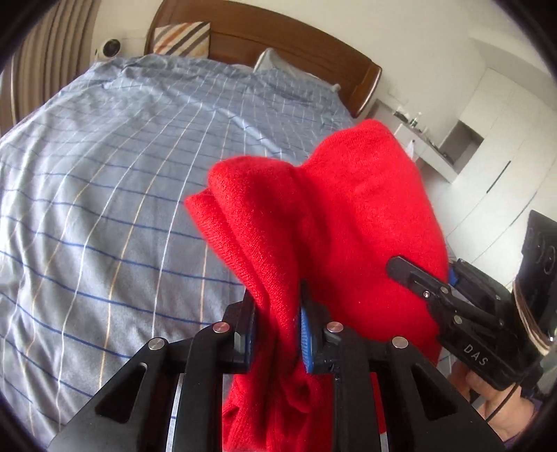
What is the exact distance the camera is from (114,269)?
0.573 ft

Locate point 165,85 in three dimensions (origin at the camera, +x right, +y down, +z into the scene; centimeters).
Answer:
(-38.9, -51.7, 55.9)

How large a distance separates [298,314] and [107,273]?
19.8 centimetres

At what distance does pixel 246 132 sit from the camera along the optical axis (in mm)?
519

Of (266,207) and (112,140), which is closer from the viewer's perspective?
(266,207)

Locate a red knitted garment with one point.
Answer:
(334, 216)

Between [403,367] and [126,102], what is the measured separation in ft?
2.319

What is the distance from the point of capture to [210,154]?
38.7 cm

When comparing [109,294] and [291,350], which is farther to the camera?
[109,294]

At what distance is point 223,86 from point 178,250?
0.853 m

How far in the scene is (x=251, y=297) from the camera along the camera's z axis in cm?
9.8

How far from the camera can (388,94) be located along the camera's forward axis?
4.814 feet

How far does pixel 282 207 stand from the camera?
0.418 ft

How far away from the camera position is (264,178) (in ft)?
0.417

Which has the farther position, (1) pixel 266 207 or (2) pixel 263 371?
(1) pixel 266 207

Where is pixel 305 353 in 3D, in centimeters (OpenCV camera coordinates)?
(1.2, 4.7, 7.2)

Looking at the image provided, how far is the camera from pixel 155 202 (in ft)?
0.828

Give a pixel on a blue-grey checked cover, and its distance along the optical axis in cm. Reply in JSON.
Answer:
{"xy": [104, 195], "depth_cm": 21.8}
